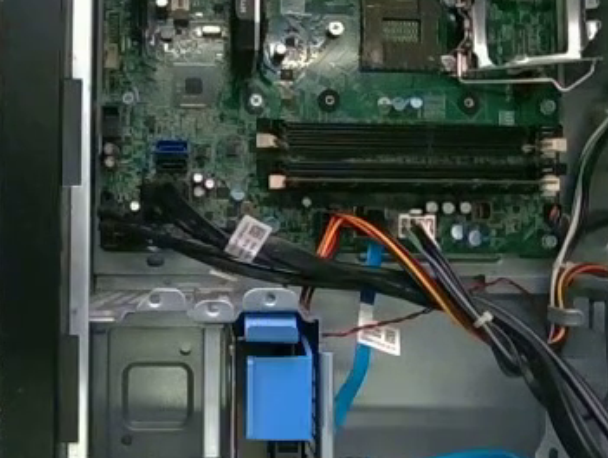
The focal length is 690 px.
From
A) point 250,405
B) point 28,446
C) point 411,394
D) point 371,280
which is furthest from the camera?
point 411,394

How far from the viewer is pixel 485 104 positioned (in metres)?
0.377

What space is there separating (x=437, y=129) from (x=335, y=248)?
0.299 feet

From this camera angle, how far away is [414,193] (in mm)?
364

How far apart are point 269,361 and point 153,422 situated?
0.173m

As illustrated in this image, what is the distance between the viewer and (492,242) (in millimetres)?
375

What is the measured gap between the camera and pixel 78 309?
0.199 metres

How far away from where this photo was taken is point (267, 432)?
0.215m

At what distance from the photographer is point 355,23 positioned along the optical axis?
36.8 centimetres

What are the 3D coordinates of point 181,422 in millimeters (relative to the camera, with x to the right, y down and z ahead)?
(-66, 103, 364)

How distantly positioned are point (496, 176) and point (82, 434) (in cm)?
25.3

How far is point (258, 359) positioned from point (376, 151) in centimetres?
17.4

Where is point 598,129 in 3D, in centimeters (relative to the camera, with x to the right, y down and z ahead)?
(15.4, -5.3, 37.7)

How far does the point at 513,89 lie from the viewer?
0.376 metres

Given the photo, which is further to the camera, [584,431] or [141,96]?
[141,96]

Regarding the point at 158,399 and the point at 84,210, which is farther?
the point at 158,399

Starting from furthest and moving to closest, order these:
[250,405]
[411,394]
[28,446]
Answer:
[411,394]
[250,405]
[28,446]

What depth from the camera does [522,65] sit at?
0.362 m

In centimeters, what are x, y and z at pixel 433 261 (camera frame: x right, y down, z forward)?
(5.9, 1.5, 32.3)

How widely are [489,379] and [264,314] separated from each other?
0.708 ft

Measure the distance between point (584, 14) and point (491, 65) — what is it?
0.050 m

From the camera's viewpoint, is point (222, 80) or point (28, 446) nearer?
point (28, 446)

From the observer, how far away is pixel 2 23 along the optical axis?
19.1cm
